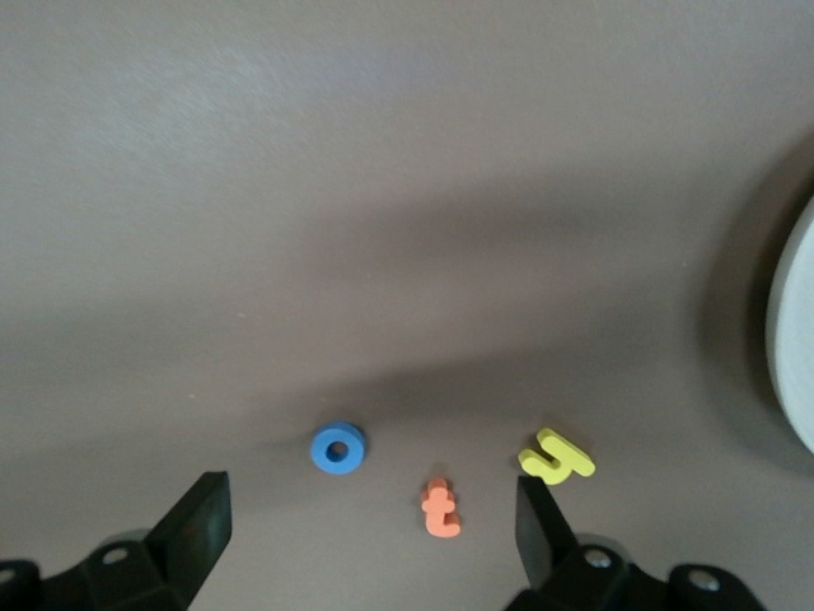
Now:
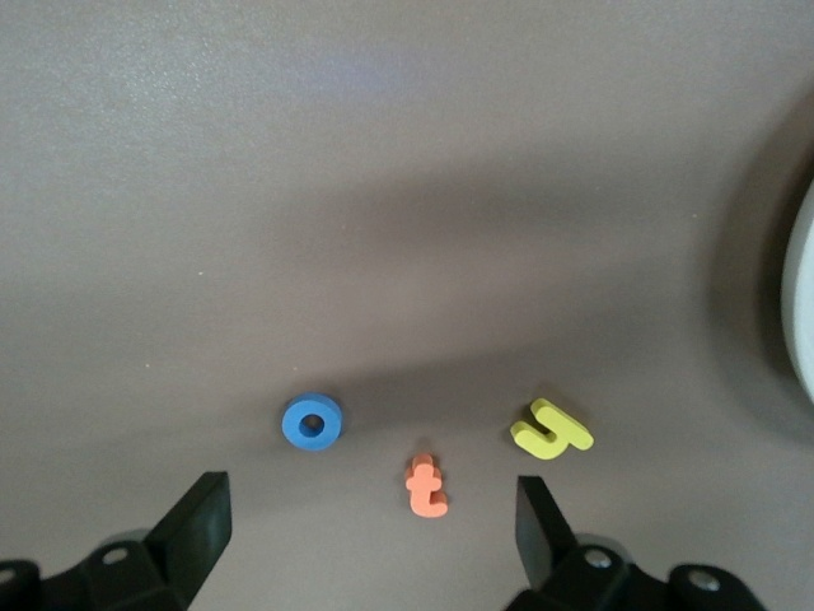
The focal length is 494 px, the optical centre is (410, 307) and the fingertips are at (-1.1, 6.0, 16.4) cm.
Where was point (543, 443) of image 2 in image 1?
[548, 470]
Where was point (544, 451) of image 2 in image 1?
[549, 477]
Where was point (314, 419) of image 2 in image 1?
[340, 445]
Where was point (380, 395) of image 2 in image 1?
[399, 423]
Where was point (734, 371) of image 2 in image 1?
[724, 398]
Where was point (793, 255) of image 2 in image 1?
[781, 273]
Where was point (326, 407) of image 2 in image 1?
[350, 436]
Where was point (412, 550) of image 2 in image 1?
[427, 568]
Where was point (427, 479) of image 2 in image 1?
[442, 501]
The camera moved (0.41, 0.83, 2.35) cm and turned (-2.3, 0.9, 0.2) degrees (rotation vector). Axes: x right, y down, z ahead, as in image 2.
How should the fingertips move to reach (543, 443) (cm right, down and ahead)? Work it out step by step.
In image 1: (548, 470)
Lens distortion: small
Corrected for the turn = (548, 470) rotated by (2.3, -0.9, -0.2) degrees = (539, 447)
Disparity in x = 539 - 543 = -4 px, too small to triangulate
Depth by eye ≈ 22.3 cm
Right of the camera = (x - centre x) · depth / focal length = (543 - 410) · 22.3 / 494 = 6.0 cm
Down from the camera = (y - centre y) · depth / focal length = (443 - 307) · 22.3 / 494 = 6.1 cm
From the fingertips = (right, down, depth) - fingertips = (6.0, 6.1, 22.3) - (-1.1, 6.0, 16.4) = (7.1, 0.1, 5.9) cm
Would closing now pinch that exact spot? no
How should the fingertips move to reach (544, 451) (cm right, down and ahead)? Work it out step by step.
In image 1: (549, 477)
Lens distortion: small
Corrected for the turn = (549, 477) rotated by (2.3, -0.9, -0.2) degrees = (539, 454)
Disparity in x = 539 - 544 = -5 px, too small to triangulate
Depth by eye ≈ 22.4 cm
Right of the camera = (x - centre x) · depth / focal length = (544 - 410) · 22.4 / 494 = 6.1 cm
Down from the camera = (y - centre y) · depth / focal length = (451 - 307) · 22.4 / 494 = 6.5 cm
From the fingertips = (right, down, depth) - fingertips = (6.1, 6.5, 22.4) - (-1.1, 6.0, 16.4) = (7.2, 0.5, 6.0) cm
Would closing now pinch that exact spot? no
